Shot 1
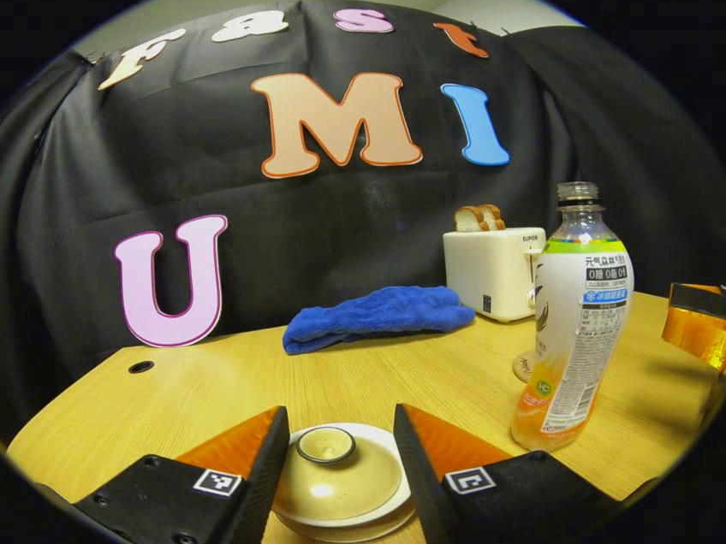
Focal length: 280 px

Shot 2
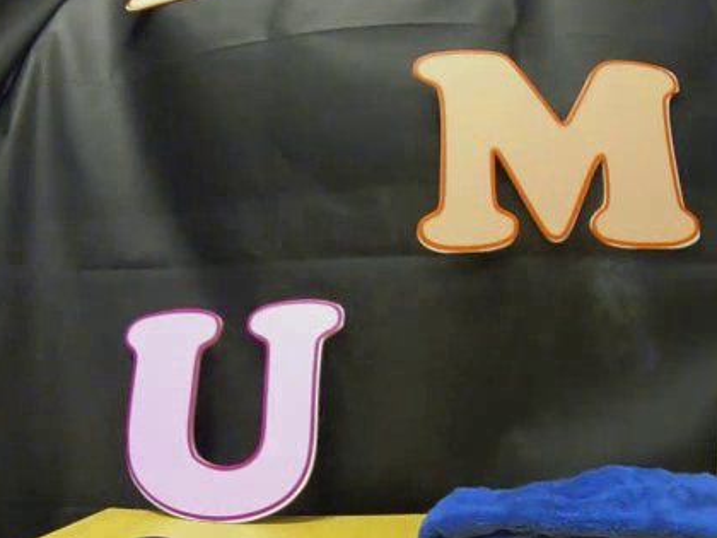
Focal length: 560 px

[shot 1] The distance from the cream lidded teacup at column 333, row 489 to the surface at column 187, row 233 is 58.9 centimeters.
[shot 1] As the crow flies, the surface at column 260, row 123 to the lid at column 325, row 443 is 66.1 centimeters.
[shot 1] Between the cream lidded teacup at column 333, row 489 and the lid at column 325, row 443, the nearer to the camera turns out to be the cream lidded teacup.
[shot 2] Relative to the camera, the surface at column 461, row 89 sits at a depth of 71.6 centimeters.
